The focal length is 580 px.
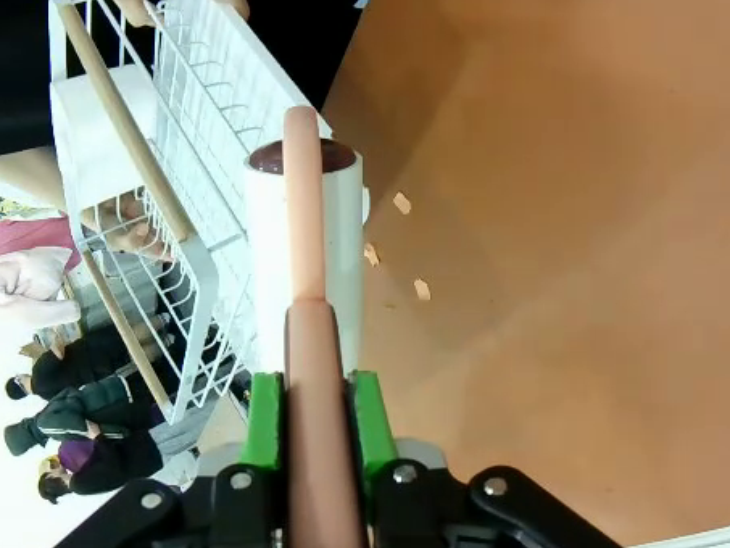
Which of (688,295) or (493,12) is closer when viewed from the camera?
(688,295)

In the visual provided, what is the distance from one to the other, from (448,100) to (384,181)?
14.4 centimetres

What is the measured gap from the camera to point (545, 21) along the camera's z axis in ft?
1.298

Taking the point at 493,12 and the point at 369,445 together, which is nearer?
the point at 369,445

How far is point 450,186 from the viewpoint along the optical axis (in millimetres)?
553

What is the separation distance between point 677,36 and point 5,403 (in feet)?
15.112

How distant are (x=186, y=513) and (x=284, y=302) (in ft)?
0.338

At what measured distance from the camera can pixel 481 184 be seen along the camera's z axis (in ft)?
1.705

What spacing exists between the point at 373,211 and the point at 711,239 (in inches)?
15.49

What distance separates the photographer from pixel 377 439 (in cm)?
12.5

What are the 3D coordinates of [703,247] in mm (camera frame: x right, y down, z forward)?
(238, -17, 364)

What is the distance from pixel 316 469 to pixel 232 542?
0.106 ft

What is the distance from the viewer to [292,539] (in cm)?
11.0

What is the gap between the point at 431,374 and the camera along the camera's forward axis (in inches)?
27.62

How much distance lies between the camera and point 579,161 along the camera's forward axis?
42.5 cm

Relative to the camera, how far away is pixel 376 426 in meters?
0.129

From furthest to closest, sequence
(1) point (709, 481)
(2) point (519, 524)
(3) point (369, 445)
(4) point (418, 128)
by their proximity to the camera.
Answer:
(4) point (418, 128) > (1) point (709, 481) > (3) point (369, 445) > (2) point (519, 524)

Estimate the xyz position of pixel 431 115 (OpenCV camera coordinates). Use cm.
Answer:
(6.3, -14.8, 53.3)

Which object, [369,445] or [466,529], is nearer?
[466,529]

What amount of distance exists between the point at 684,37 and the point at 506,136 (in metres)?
0.183

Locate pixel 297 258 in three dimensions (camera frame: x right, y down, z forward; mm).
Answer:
(-20, -5, 174)

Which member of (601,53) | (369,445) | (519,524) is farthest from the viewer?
(601,53)

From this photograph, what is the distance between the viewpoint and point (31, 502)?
3.466m
